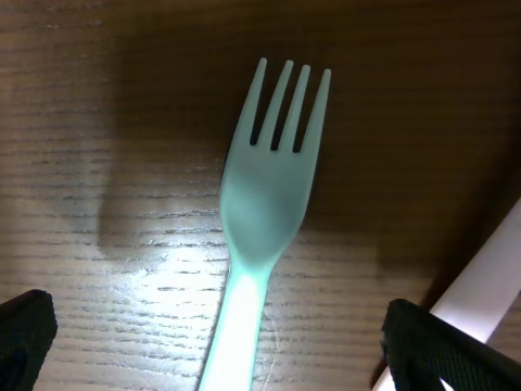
Need to align with the fork @ <268, 175>: what's my horizontal and vertical correction?
right 0.6 inches, up 1.3 inches
How far is the fork @ <268, 175> beyond where the jaws currently end, along the gripper axis?
1.0 inches
